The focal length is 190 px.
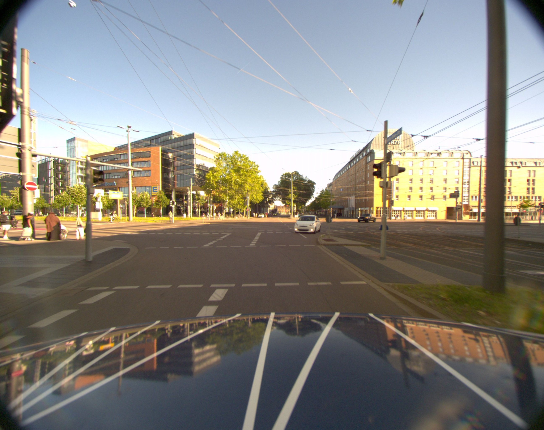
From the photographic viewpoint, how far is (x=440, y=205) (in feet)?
203

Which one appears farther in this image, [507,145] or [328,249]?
[328,249]

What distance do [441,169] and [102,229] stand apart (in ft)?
278

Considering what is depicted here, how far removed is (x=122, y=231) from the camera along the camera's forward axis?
1778cm

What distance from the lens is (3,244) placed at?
10.3m

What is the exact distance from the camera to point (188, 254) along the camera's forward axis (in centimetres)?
811

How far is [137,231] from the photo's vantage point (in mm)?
17860

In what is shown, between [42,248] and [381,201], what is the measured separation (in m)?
70.2

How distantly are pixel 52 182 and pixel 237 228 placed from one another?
102m

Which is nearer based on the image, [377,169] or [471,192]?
[377,169]

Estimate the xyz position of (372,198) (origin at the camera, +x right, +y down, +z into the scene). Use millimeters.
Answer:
(33077, -6179, 63688)

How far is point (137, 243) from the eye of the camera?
11443 mm

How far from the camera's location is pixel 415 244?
10217mm

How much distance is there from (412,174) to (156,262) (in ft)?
246

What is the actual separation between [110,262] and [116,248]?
365 cm

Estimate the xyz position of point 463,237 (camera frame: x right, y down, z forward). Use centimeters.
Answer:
(1309, 137, 1312)

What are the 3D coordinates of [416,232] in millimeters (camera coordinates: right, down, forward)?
(12142, 1300, 16164)

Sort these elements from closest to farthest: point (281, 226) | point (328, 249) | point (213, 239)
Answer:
point (328, 249) < point (213, 239) < point (281, 226)

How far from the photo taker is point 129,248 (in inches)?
393

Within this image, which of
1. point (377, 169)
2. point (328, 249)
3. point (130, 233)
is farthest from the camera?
point (130, 233)

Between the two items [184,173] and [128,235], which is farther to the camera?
[184,173]

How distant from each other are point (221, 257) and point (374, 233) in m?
13.2

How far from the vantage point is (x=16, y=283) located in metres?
4.71
